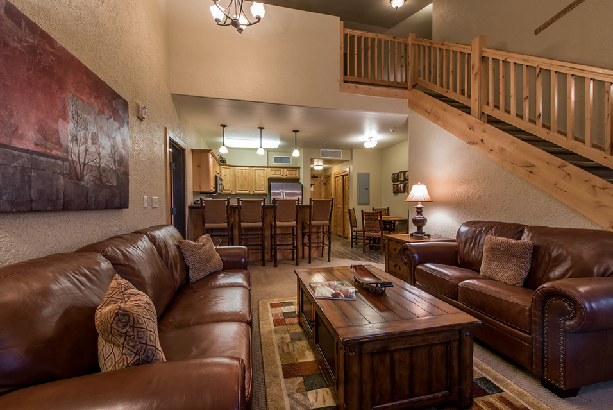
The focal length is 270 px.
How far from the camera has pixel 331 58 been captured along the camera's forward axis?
430cm

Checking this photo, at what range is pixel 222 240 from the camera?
16.1ft

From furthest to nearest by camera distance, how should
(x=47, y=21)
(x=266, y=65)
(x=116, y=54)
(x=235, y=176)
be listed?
(x=235, y=176)
(x=266, y=65)
(x=116, y=54)
(x=47, y=21)

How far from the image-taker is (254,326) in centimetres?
237

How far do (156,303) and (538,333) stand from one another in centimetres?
222

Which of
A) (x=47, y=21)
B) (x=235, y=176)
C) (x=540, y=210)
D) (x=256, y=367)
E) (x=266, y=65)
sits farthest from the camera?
(x=235, y=176)

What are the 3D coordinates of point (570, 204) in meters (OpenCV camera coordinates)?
(2.24, -0.01, 2.27)

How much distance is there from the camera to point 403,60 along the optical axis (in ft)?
20.1

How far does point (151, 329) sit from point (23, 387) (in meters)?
0.32

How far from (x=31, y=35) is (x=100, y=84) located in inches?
23.1

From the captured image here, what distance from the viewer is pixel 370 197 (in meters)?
7.57

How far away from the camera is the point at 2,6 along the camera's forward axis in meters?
1.09

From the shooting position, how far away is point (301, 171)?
7.53 meters

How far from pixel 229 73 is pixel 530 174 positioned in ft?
12.5

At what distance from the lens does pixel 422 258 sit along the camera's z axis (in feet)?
9.39

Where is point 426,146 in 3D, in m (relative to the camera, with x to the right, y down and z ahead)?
(1.86, -0.90, 4.16)

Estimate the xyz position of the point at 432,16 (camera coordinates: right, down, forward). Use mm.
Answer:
(2458, -3674, 5261)

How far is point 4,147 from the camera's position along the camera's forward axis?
1082mm

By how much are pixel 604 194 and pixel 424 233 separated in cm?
186

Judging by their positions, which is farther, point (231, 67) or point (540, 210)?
point (231, 67)

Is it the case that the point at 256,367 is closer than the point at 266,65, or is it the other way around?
the point at 256,367

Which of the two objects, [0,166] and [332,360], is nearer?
[0,166]

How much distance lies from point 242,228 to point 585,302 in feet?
14.1
